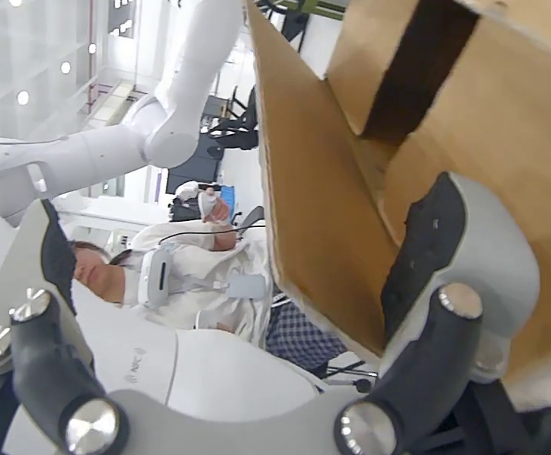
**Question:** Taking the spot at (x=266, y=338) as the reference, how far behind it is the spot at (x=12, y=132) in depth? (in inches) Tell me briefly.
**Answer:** By about 182.6 in.

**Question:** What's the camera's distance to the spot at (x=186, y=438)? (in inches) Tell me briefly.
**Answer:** About 2.4 in from the camera.

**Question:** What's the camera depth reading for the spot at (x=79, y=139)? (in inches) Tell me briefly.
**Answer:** Its depth is about 21.7 in.

